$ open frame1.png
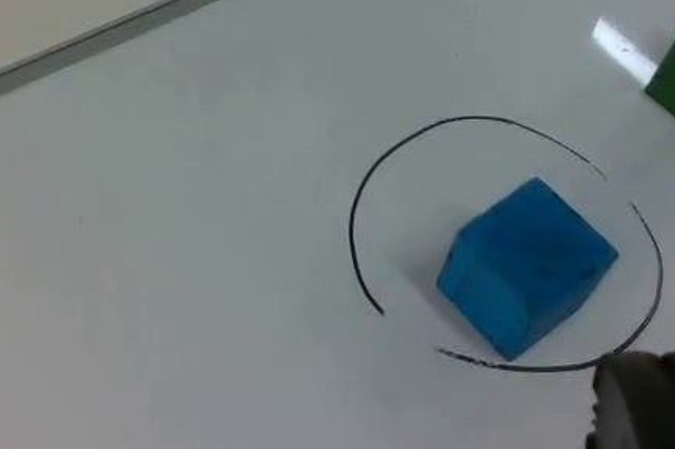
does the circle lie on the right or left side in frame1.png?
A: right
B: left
A

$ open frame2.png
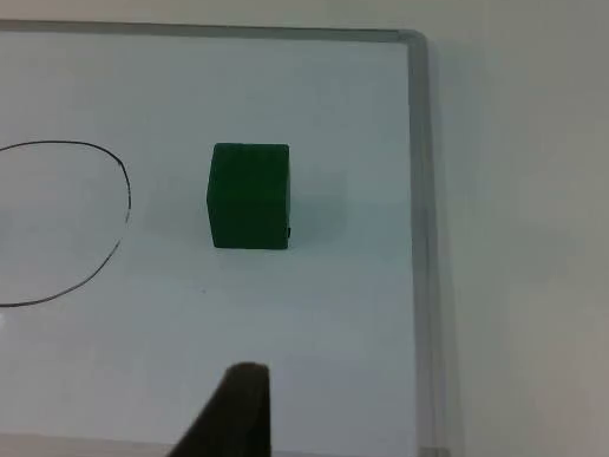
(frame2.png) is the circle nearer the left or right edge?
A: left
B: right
A

